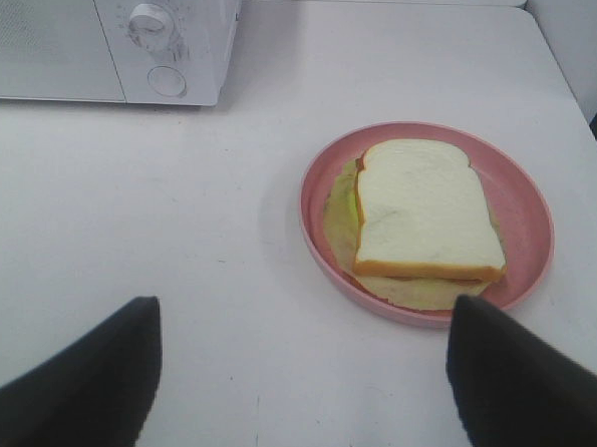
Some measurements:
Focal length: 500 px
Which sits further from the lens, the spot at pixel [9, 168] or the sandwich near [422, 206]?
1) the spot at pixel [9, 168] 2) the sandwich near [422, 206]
1

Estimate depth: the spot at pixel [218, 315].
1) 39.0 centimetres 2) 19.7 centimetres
1

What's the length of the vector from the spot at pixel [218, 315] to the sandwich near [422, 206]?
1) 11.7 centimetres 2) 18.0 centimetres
2

